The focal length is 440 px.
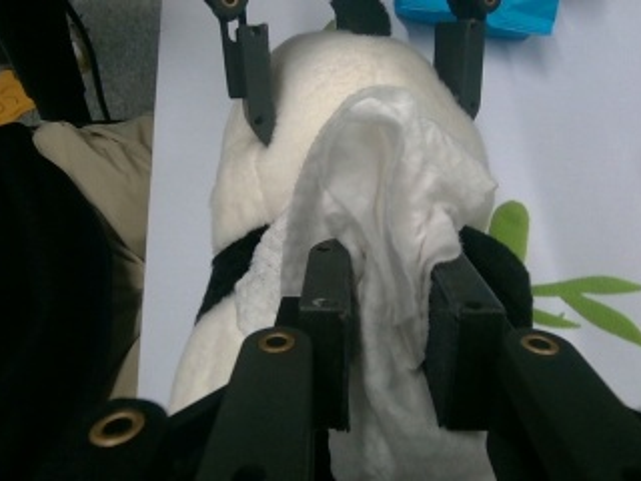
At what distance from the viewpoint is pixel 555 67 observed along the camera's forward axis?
329 mm

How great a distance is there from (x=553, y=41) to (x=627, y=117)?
8.5 cm

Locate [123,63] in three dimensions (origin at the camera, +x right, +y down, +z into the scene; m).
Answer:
(-0.529, -0.477, 1.186)

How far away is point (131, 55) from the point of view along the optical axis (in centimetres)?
119.8

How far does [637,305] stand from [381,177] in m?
0.25

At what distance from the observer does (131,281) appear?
37.1cm

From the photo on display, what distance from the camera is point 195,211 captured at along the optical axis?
0.879 ft

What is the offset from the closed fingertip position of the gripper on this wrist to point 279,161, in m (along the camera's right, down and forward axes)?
(-0.027, -0.033, 0.035)

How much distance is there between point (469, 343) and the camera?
71 millimetres

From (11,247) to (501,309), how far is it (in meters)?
0.32

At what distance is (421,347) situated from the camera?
8.6 cm

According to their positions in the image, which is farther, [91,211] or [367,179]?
[91,211]

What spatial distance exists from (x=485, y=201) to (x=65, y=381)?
1.022 ft

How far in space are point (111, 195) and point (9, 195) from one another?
7.1 centimetres

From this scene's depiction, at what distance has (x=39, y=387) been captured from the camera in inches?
11.30

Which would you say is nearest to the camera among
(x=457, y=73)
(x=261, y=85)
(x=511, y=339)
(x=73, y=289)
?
(x=511, y=339)

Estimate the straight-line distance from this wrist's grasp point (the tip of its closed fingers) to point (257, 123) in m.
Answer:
0.07

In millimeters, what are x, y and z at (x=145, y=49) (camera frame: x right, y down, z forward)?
(-479, -525, 1209)

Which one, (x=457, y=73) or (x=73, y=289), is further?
(x=73, y=289)

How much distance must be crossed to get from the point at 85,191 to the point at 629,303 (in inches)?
15.96

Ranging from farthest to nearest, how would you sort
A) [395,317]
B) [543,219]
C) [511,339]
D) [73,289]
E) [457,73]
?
[73,289] → [543,219] → [457,73] → [395,317] → [511,339]

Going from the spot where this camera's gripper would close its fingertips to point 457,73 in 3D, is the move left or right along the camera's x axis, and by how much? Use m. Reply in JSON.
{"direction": "right", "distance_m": 0.041}

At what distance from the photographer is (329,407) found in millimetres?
75

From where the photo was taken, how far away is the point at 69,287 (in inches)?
12.26

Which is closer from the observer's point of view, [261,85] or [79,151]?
[261,85]

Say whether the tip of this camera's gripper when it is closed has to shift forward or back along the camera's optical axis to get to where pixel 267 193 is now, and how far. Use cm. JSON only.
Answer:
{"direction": "forward", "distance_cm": 3.6}

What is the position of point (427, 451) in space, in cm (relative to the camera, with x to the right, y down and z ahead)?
(2.1, 4.1, 8.3)
